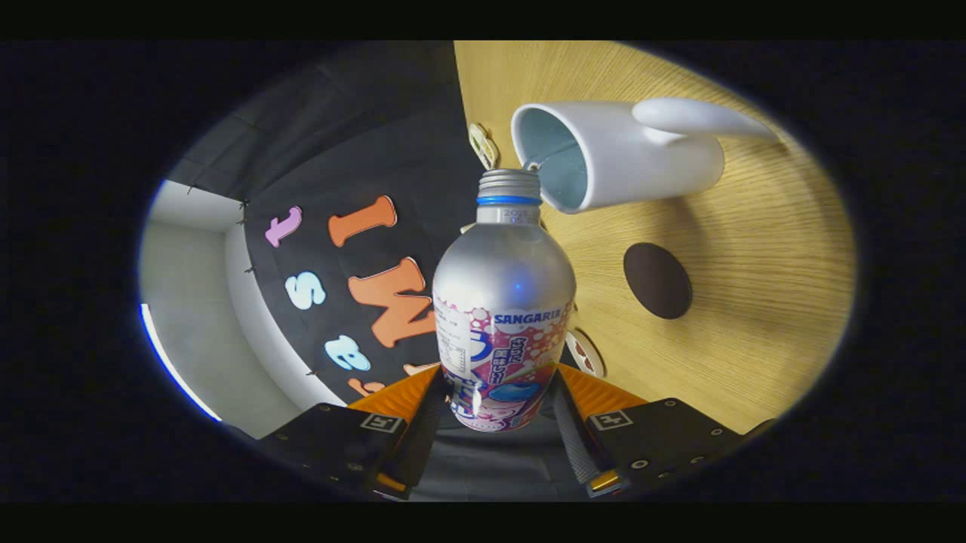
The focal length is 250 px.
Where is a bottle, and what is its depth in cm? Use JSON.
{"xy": [504, 281], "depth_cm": 8.8}
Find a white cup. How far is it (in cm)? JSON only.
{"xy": [619, 151], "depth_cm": 7.2}
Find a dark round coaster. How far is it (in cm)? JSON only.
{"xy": [655, 274], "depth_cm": 20.3}
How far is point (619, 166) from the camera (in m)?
0.076
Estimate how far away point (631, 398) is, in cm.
8.9
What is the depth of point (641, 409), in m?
0.072
